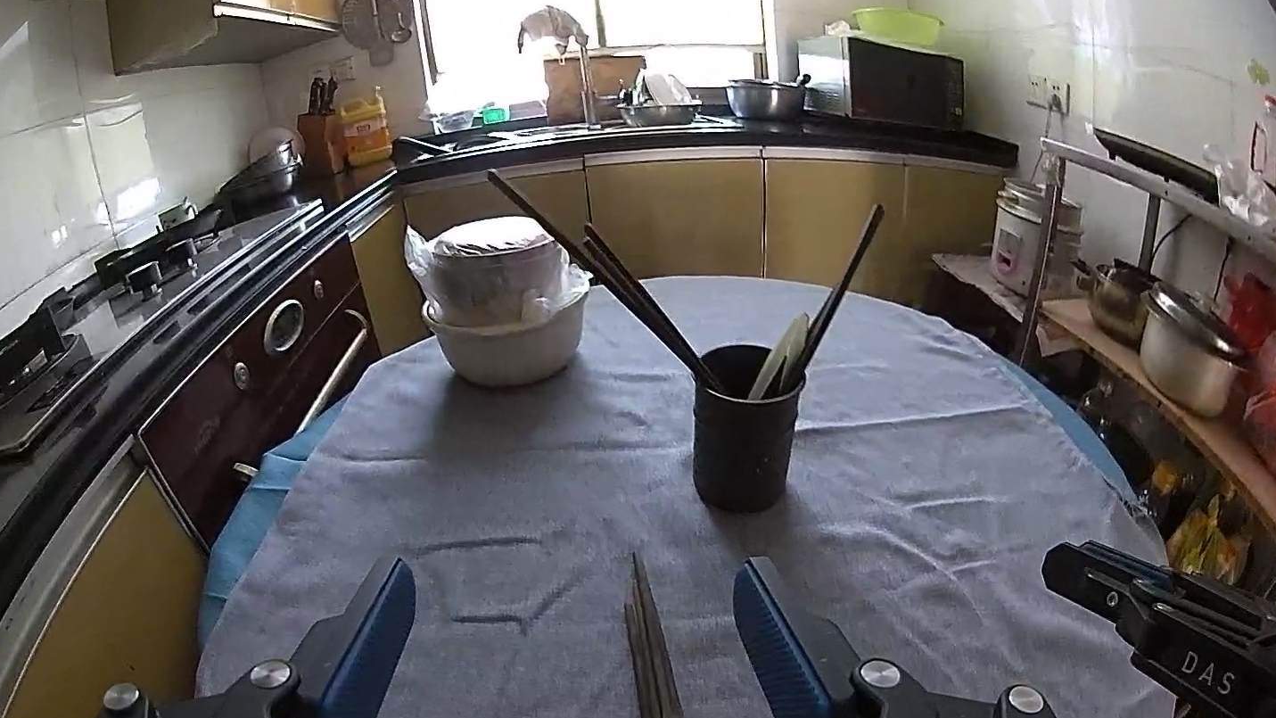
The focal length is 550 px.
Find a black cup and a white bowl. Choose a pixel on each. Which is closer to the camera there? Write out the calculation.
Black cup: at (741, 441), depth ≈ 36.3 cm
White bowl: at (489, 356), depth ≈ 54.5 cm
Comparison: 36.3 < 54.5
Closer to the camera: black cup
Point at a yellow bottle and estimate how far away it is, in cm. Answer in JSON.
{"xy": [365, 119], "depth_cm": 143.8}
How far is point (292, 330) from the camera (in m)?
0.638
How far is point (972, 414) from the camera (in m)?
0.450
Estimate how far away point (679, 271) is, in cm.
128.9
